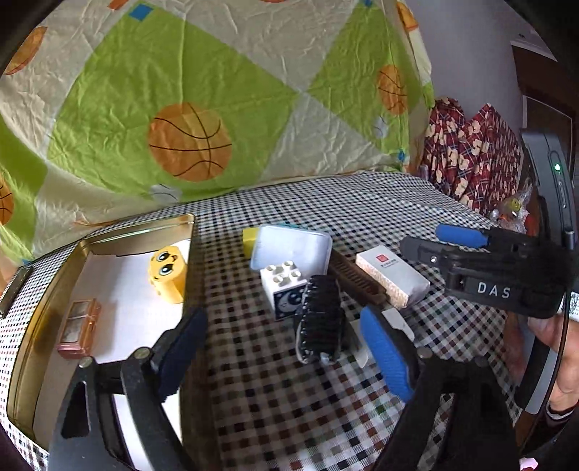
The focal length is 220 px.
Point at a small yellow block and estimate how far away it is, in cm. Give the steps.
Position in the image: (250, 233)
Endpoints: (244, 253), (251, 227)
Size in pixels = sqrt((251 - 244)^2 + (253 - 227)^2) = 27 px
Real size: about 3.3 cm
Depth = focal length * real size / size in pixels = 220 * 3.3 / 27 = 26.9 cm
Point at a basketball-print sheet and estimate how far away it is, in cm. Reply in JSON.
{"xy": [133, 107], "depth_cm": 25.7}
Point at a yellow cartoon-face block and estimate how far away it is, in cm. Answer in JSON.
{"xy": [167, 267], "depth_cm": 19.5}
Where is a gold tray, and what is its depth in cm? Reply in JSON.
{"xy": [149, 236], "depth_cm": 26.9}
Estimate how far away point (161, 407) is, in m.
0.045
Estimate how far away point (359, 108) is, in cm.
44.8
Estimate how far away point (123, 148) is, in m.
0.287
